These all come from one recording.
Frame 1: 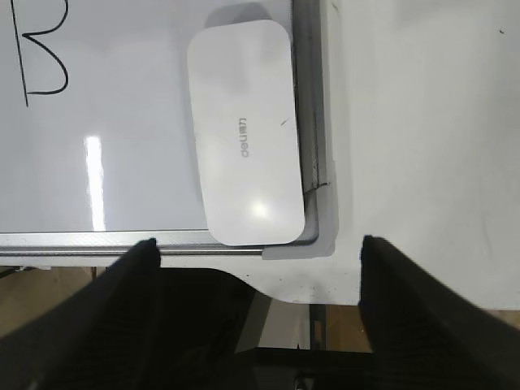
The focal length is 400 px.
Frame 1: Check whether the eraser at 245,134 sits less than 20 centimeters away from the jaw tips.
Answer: yes
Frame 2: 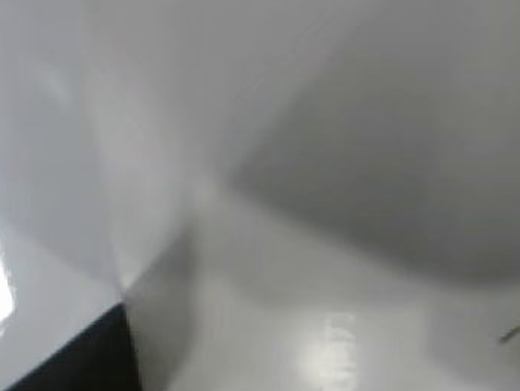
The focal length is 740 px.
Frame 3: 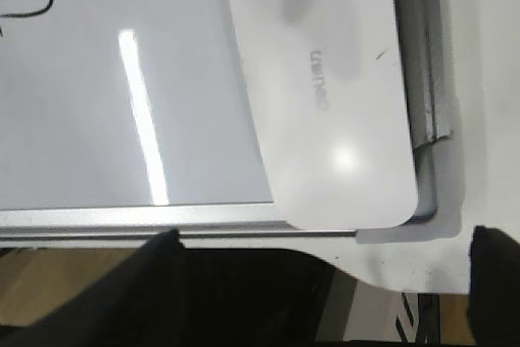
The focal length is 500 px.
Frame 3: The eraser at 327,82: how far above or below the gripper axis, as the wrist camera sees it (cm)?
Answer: 1.8 up
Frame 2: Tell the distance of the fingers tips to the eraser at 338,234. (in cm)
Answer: 2.7
